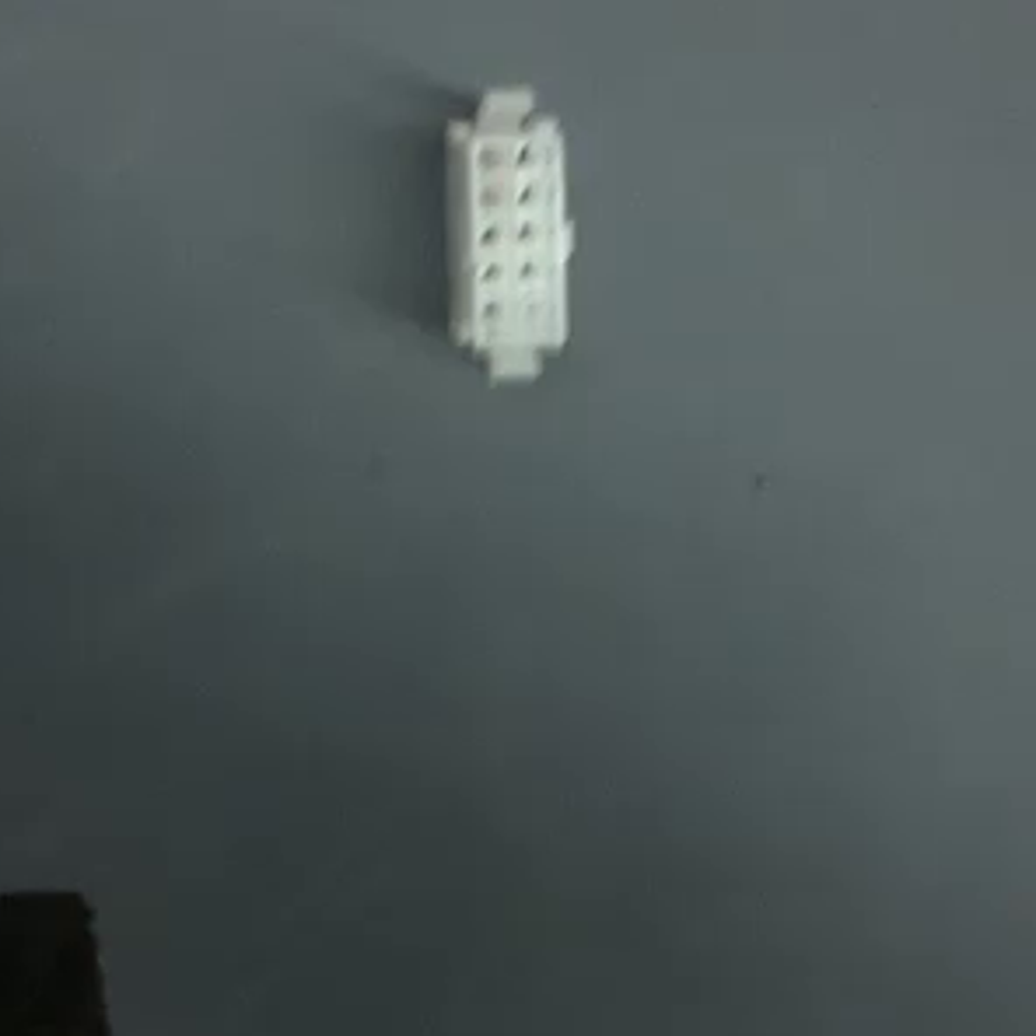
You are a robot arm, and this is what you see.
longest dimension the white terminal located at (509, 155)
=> 0.033 m
